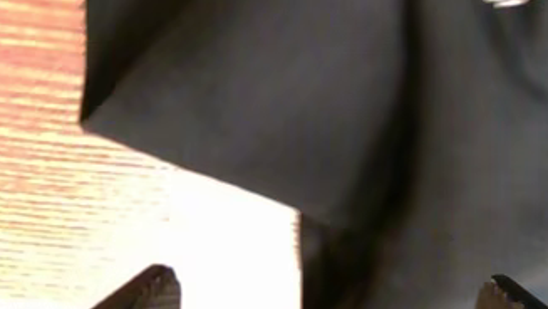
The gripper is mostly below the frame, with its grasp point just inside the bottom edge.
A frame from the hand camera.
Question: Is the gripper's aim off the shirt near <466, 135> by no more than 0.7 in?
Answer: No

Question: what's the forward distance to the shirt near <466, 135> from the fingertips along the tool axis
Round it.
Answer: Approx. 7 cm

